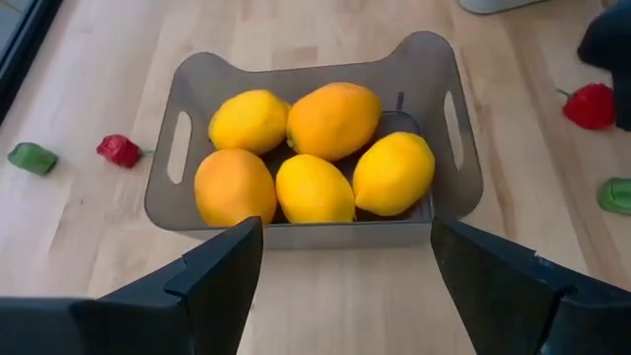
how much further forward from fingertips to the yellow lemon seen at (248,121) 14.8 centimeters
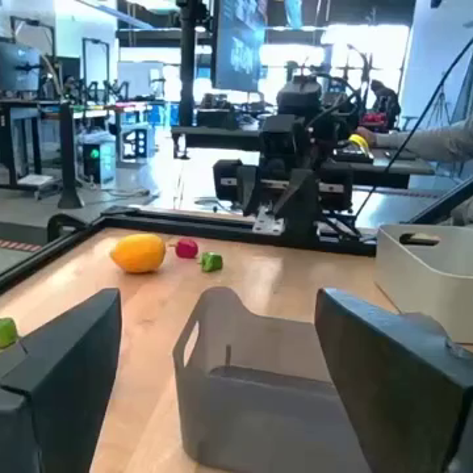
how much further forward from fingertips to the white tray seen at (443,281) 30.5 centimeters
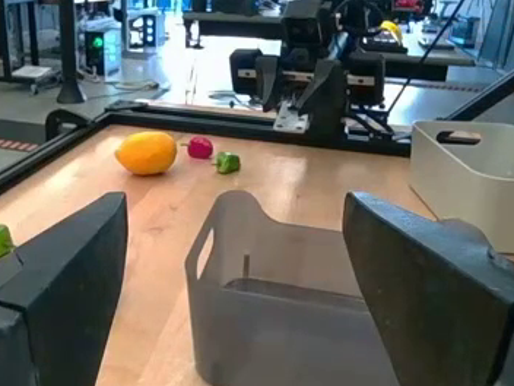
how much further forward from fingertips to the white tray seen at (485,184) 30.5 centimeters
